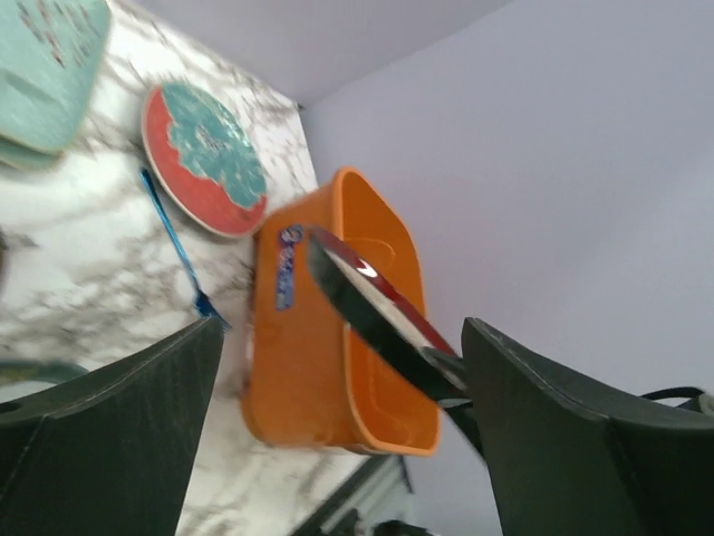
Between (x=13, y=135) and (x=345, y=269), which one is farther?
(x=13, y=135)

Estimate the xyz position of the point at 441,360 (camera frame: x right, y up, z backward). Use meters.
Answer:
(0.052, -0.055, -0.278)

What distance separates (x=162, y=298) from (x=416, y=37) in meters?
0.650

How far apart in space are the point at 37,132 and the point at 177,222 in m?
0.174

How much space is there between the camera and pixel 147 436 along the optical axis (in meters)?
0.100

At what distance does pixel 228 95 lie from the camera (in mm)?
700

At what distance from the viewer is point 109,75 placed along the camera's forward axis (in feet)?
1.645

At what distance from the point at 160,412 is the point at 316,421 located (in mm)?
394

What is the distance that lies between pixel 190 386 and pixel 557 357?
0.756m

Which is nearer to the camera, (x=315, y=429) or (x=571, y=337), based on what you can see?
(x=315, y=429)

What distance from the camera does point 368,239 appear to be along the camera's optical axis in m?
0.787

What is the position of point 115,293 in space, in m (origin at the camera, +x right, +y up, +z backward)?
(-0.244, -0.020, -0.432)

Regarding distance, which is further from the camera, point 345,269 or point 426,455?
point 426,455

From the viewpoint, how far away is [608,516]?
6.7cm

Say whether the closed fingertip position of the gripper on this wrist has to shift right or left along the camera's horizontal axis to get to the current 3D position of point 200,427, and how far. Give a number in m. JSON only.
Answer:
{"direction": "left", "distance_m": 0.042}

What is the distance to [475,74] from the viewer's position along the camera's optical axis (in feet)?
2.635

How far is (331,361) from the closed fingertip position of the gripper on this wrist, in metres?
0.329

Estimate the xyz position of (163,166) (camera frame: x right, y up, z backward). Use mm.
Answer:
(-231, 125, -510)

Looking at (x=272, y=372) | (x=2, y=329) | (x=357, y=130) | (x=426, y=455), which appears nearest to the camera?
(x=2, y=329)

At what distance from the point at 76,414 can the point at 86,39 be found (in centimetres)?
50.6

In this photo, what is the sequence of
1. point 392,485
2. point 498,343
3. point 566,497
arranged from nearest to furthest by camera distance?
point 566,497 < point 498,343 < point 392,485

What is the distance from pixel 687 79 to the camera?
667 mm

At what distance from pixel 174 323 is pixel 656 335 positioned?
719 millimetres

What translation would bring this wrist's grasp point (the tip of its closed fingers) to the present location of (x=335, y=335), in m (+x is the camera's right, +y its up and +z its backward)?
(-0.021, -0.049, -0.329)

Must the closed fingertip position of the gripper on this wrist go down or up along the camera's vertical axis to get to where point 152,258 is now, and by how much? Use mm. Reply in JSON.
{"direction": "up", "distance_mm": 35}

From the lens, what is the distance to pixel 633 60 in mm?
697

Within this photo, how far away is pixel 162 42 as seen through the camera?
597mm
